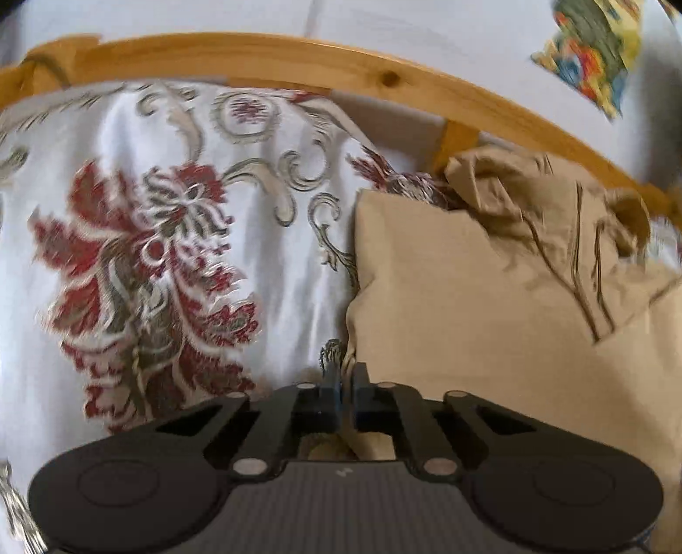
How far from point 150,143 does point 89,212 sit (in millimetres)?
79

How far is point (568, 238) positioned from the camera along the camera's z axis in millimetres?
294

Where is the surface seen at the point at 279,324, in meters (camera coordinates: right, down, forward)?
(-0.037, 0.029, 0.194)

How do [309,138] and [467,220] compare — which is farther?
[467,220]

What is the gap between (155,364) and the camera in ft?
0.446

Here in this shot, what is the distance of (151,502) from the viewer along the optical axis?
0.041 metres

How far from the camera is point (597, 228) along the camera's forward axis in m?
0.306

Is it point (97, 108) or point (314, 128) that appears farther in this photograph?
point (314, 128)

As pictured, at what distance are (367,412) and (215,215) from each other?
0.520 feet

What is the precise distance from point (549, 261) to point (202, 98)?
368mm

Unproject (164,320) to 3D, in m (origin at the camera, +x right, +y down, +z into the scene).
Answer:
(-0.091, 0.021, 0.150)

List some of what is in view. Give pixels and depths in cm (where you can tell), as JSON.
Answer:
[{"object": "sweatshirt", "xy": [495, 306]}, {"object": "wooden bed rail", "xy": [298, 64], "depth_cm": 29.3}, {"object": "white satin bedspread", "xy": [167, 235], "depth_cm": 17.0}]

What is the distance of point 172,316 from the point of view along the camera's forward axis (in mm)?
155

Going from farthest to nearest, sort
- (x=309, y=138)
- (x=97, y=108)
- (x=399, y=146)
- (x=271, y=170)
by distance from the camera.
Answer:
1. (x=399, y=146)
2. (x=309, y=138)
3. (x=271, y=170)
4. (x=97, y=108)

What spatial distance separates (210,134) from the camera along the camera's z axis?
8.48 inches

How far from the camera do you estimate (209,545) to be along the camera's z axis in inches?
1.35

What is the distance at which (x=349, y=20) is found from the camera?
1.041 feet

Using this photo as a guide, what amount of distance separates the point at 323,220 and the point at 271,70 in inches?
7.36
